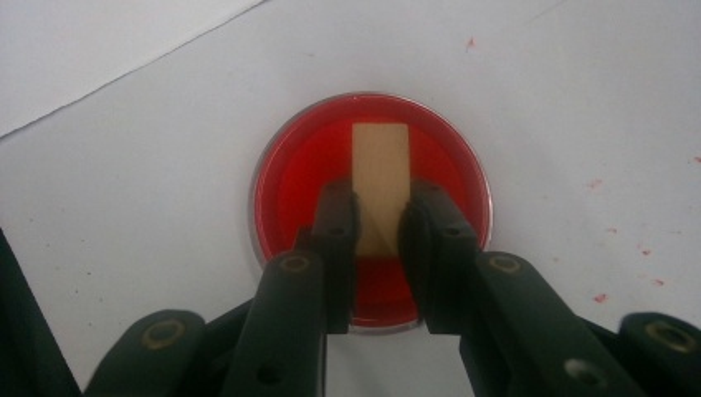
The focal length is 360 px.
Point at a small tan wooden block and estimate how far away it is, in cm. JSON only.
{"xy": [381, 177], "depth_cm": 9.3}
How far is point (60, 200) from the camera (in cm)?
12.4
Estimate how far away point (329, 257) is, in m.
0.075
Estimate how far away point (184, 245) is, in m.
0.124
